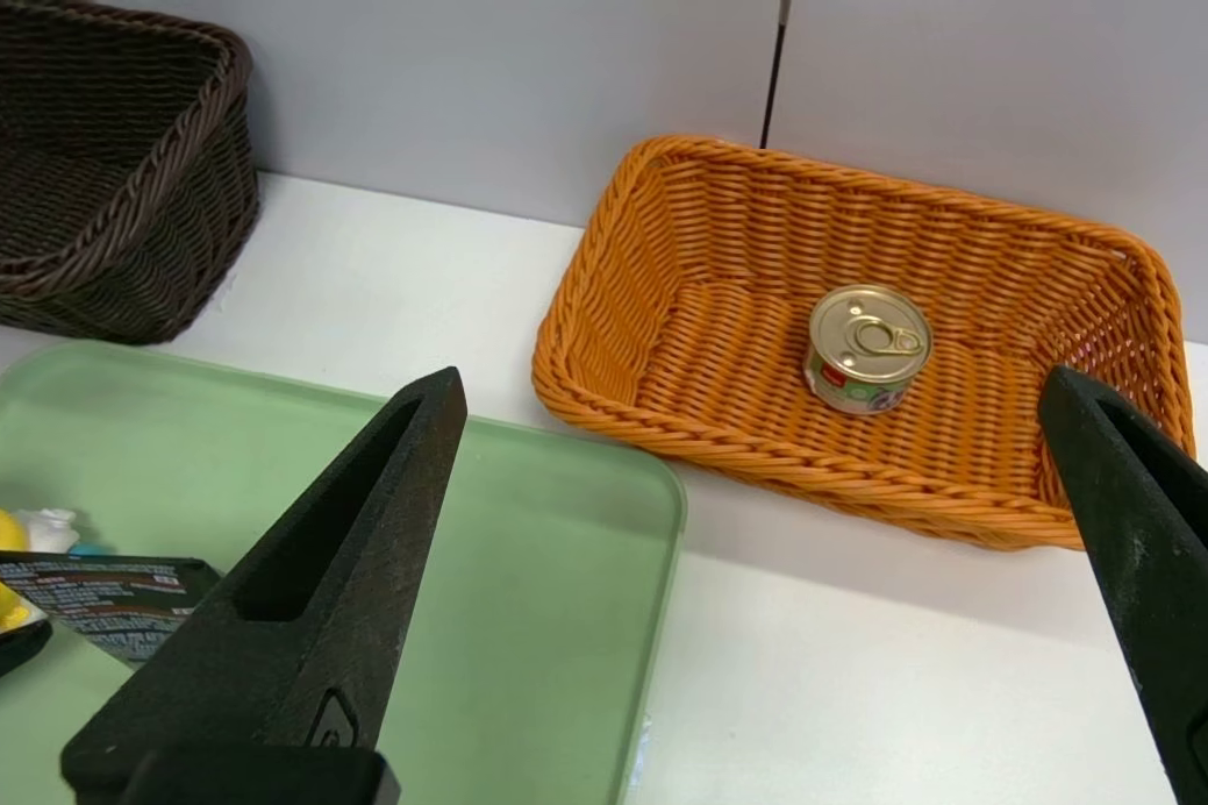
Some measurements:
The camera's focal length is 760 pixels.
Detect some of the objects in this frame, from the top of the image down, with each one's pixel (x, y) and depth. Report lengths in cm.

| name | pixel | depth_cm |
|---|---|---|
| orange wicker basket | [676, 326] | 45.1 |
| small tin can | [869, 343] | 40.8 |

